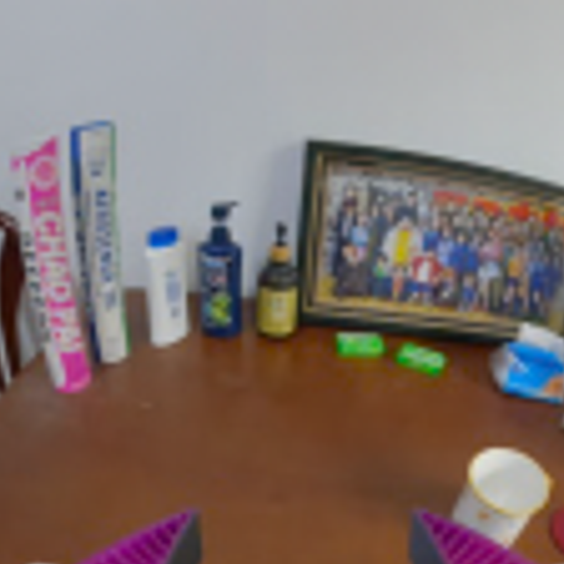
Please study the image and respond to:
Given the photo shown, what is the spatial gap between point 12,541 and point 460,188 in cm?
88.3

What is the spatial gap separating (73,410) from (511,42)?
3.231 feet

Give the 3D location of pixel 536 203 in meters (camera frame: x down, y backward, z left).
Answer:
(-0.169, -0.744, -0.485)

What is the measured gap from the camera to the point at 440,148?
0.764 metres

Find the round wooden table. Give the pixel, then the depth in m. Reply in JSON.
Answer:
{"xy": [249, 496], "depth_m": 0.469}

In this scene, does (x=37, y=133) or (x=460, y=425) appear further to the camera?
(x=37, y=133)

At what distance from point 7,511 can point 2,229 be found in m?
0.646

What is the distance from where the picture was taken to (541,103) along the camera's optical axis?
693 mm

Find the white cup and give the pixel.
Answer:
(506, 496)

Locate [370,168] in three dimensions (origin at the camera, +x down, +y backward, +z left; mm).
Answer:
(-208, -767, -155)

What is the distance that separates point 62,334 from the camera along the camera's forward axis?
57.8 centimetres

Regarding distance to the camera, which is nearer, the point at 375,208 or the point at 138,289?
the point at 375,208

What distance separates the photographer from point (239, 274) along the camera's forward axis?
2.461 feet

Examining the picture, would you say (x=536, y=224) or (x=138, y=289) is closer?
(x=536, y=224)

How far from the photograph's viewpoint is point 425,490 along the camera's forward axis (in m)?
0.482

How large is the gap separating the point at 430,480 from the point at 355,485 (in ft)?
0.336

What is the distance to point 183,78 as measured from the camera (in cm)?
76.7

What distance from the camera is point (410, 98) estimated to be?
737mm

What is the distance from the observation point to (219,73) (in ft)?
2.489
